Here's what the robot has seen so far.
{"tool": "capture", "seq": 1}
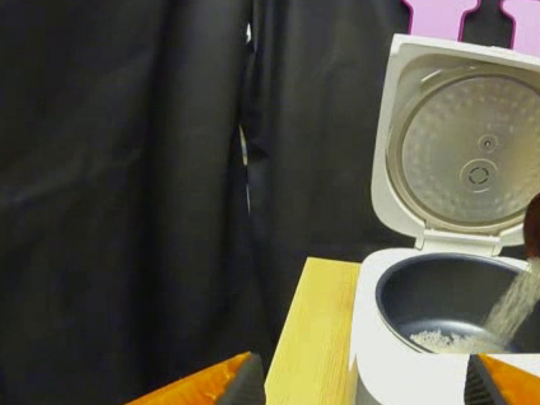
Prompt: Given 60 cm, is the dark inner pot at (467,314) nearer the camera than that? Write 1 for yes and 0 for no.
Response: 1

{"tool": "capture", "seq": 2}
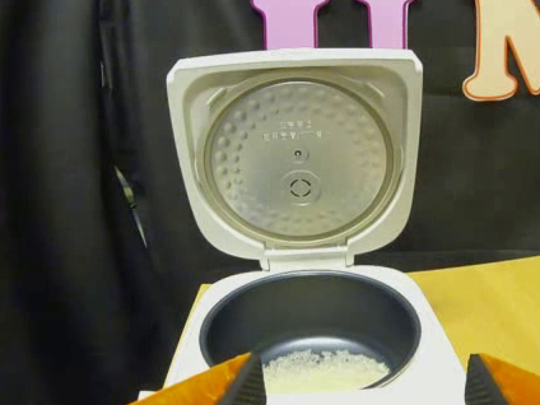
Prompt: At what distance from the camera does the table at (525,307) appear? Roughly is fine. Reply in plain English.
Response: The distance from the camera to the table at (525,307) is 51 cm.

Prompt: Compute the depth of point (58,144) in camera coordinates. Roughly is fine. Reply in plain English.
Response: The z-distance from the camera to point (58,144) is 59 cm.

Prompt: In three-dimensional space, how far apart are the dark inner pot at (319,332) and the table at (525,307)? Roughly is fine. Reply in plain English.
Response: Straight-line distance, the dark inner pot at (319,332) to the table at (525,307): 33 cm.

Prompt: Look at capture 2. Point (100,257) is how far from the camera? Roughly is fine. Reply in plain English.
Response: Measured from the camera, point (100,257) is 67 cm away.

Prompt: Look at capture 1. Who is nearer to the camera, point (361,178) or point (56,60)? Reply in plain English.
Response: Comparing how far point (361,178) and point (56,60) are from the camera, the nearer is point (56,60).

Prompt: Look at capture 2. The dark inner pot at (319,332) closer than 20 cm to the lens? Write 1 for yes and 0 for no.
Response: 0

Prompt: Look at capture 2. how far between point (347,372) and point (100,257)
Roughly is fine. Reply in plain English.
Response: The segment joining point (347,372) and point (100,257) has a length of 48 cm.

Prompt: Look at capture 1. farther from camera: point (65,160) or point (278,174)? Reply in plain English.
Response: Out of point (65,160) and point (278,174), the one further from the camera is point (278,174).

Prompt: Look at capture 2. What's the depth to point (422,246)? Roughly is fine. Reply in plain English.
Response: The distance between the lens and point (422,246) is 79 cm.

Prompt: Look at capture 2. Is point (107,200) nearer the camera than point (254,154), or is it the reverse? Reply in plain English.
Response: In the comparison between point (107,200) and point (254,154), the closer to the camera is point (254,154).

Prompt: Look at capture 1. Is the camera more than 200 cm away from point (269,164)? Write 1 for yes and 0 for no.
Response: 0

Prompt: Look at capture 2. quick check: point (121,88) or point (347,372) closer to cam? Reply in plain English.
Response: Of the two, point (121,88) and point (347,372), the one nearest the camera is point (347,372).

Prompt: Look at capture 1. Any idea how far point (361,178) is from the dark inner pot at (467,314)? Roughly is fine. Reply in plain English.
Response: The dark inner pot at (467,314) lies at a distance from point (361,178) of about 39 cm.

